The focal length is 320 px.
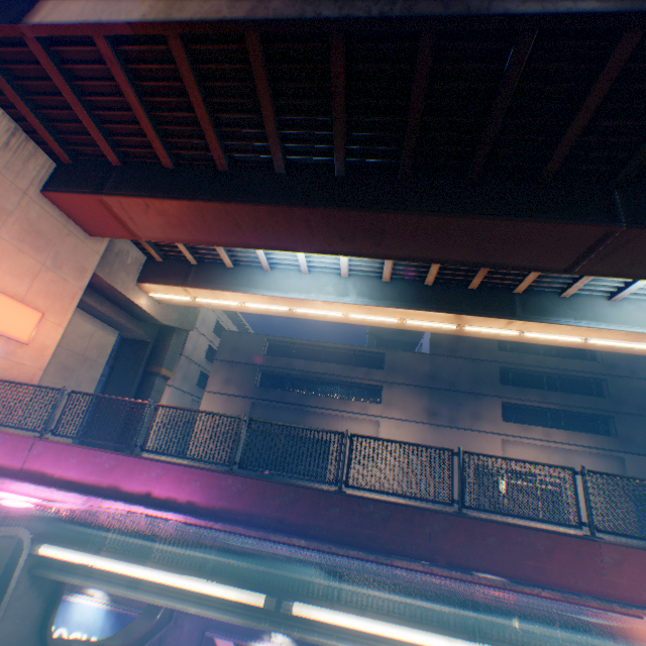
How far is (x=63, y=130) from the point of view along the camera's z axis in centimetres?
976

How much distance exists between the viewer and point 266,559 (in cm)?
296

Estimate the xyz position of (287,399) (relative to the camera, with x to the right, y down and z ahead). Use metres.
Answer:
(-3.13, 6.66, 28.23)

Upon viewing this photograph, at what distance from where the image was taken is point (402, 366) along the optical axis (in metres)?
28.5

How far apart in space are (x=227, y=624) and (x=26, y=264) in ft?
36.0

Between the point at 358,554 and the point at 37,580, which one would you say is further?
the point at 358,554

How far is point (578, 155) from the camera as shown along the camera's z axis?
801cm

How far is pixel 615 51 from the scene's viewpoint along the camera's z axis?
5.93 metres

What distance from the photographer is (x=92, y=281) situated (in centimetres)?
1347

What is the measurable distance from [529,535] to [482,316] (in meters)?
8.38

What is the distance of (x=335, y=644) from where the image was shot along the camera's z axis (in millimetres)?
2547

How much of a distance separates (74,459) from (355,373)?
22967 millimetres

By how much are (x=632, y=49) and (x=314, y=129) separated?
6371 mm

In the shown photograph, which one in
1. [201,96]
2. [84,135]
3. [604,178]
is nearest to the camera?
[201,96]

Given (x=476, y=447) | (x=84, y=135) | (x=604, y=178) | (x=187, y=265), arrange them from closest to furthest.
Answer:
(x=604, y=178)
(x=84, y=135)
(x=187, y=265)
(x=476, y=447)

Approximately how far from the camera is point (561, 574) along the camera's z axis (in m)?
5.83

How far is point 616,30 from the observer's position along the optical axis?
19.6 ft

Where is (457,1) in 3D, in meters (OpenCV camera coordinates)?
(2.51, -5.99, 6.02)

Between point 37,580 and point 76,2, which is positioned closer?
point 37,580

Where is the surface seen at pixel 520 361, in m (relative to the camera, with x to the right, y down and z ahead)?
(17.01, 3.35, 27.84)

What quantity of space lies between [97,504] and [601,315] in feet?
55.7

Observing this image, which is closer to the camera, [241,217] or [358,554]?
[358,554]

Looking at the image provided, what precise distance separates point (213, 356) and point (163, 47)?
1367 inches
